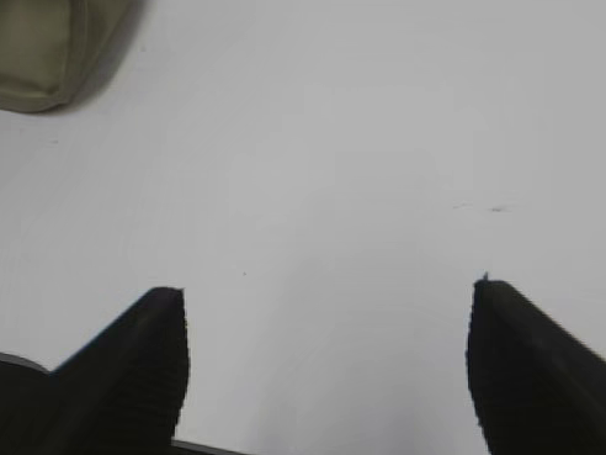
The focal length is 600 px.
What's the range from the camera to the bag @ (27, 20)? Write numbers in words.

thirty-nine centimetres

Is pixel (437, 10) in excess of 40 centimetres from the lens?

yes

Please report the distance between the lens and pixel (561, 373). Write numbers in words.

eight centimetres

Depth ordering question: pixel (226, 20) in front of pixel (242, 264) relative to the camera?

no

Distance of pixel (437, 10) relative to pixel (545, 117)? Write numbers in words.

fourteen centimetres

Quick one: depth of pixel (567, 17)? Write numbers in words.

fifty-one centimetres

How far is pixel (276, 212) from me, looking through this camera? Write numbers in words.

forty centimetres

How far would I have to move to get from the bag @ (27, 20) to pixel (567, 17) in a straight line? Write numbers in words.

forty-three centimetres

